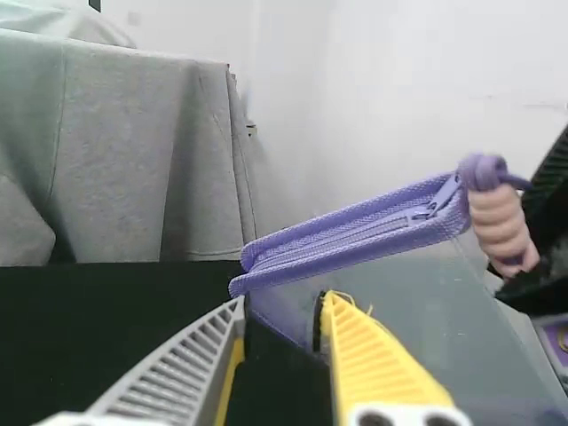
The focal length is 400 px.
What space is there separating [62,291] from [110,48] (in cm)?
32.5

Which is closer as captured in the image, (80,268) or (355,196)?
(80,268)

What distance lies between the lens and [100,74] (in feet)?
1.735

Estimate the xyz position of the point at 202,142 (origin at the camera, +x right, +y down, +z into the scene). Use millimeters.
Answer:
(-116, -107, 653)

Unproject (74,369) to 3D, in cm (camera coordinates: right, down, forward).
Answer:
(-15.2, 12.2, 30.8)

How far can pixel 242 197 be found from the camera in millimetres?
694

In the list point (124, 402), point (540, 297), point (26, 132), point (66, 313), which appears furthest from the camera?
point (26, 132)

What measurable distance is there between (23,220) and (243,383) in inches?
15.45

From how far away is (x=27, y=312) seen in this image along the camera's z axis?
35.8cm

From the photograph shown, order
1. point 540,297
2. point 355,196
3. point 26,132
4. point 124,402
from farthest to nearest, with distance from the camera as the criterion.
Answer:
point 355,196 → point 26,132 → point 540,297 → point 124,402

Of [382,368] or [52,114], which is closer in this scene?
[382,368]

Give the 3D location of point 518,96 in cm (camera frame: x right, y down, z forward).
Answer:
(49.0, -22.5, 81.2)

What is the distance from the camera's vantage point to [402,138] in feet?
3.849

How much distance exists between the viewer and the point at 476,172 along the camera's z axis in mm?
136

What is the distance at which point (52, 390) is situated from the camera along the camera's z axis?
0.947 ft

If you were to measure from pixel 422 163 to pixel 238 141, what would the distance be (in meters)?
0.625

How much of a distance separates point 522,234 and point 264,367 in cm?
24.9

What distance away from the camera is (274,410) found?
303 mm

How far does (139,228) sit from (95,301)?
247 millimetres

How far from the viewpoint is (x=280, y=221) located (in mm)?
2061

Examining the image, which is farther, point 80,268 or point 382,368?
point 80,268

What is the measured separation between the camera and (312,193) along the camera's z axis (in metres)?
1.745

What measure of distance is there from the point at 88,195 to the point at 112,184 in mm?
36
